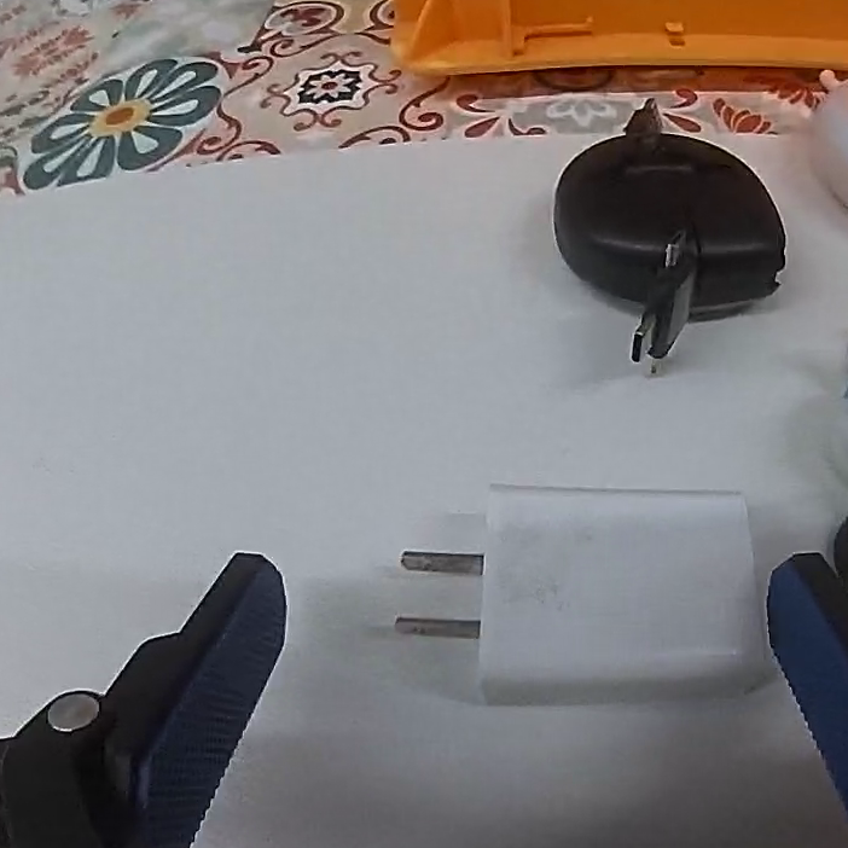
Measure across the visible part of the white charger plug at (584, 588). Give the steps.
True size ≈ 3.6 cm
Opposite edges: (584, 489), (584, 701)
Size in the image = 701 - 489 = 212 px
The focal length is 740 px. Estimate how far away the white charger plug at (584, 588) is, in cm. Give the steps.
Depth = focal length · true size / size in the image = 740 · 3.6 / 212 = 12.6 cm
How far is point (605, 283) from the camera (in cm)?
17.4
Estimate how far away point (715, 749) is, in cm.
11.7
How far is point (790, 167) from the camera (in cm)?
22.2
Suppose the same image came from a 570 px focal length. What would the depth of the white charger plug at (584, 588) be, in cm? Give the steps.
Depth = focal length · true size / size in the image = 570 · 3.6 / 212 = 9.7 cm
